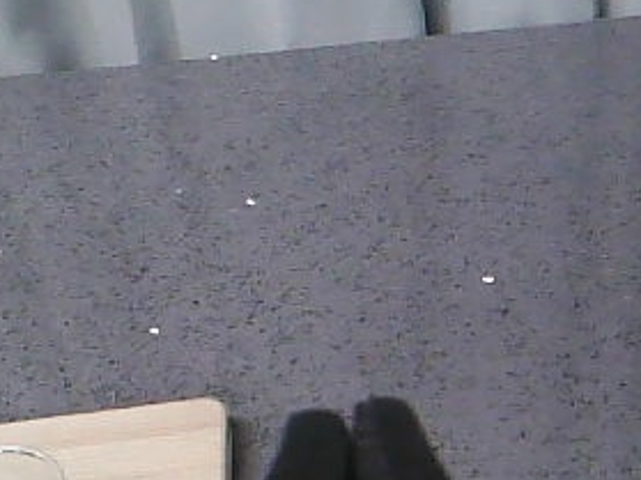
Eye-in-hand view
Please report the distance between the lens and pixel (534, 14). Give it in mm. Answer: roughly 710mm
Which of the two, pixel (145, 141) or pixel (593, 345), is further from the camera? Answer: pixel (145, 141)
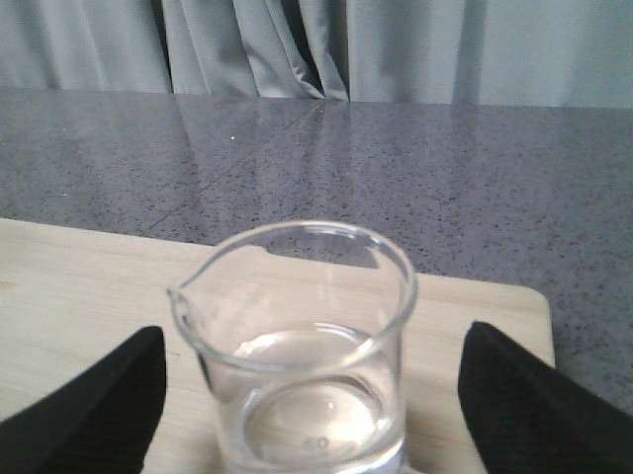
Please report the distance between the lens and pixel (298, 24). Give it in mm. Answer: roughly 499mm
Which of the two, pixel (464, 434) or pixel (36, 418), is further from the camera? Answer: pixel (464, 434)
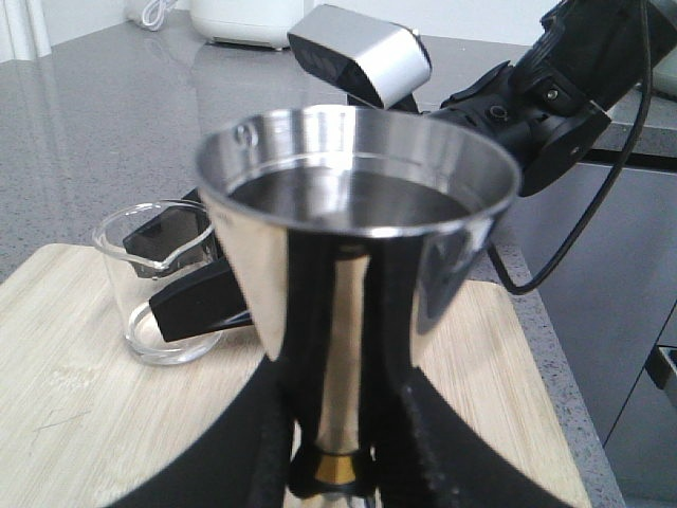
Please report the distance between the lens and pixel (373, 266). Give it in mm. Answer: roughly 63mm
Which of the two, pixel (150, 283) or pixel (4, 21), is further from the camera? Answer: pixel (4, 21)
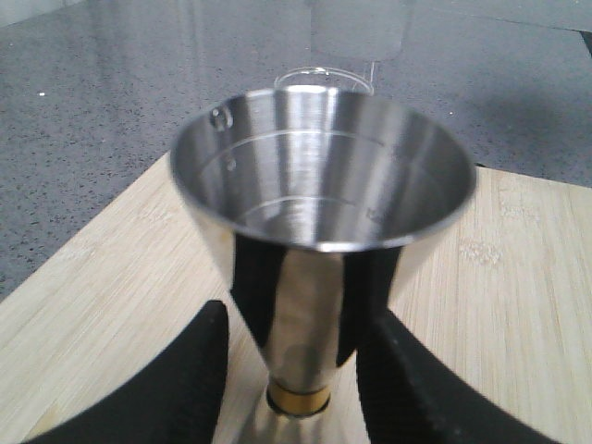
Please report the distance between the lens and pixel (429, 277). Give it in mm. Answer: roughly 210mm
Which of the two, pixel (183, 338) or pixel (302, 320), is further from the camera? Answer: pixel (183, 338)
